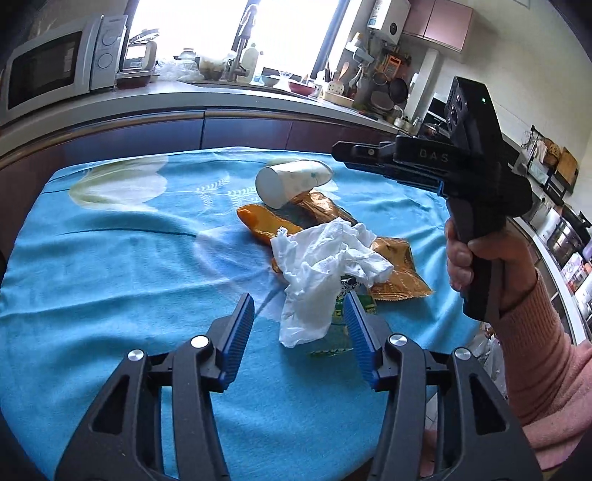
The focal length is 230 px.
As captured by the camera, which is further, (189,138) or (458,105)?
(189,138)

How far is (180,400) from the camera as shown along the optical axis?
0.05 meters

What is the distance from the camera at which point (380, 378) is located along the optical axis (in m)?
0.06

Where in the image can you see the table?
(93, 259)

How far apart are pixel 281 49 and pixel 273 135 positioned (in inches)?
37.38

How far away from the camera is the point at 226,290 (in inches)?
6.94

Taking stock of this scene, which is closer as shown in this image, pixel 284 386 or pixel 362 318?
pixel 362 318

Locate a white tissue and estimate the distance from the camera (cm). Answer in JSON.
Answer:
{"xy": [326, 266], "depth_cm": 16.2}

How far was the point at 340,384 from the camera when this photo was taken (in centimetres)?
14.1

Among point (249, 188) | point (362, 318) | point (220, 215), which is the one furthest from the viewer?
point (249, 188)

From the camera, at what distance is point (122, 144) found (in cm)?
38.5

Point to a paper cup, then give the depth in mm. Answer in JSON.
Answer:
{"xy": [292, 178], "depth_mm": 257}

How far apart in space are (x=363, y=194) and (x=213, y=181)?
0.867ft

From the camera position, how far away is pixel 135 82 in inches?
17.25

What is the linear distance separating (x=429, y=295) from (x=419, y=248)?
97mm

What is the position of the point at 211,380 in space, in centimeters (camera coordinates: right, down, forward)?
(-3.0, 4.8, 6.3)

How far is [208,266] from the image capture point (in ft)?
0.61

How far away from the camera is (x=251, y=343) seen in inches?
5.84

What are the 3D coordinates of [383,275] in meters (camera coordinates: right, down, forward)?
(0.072, 0.030, 0.185)

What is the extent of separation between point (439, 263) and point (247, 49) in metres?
1.20
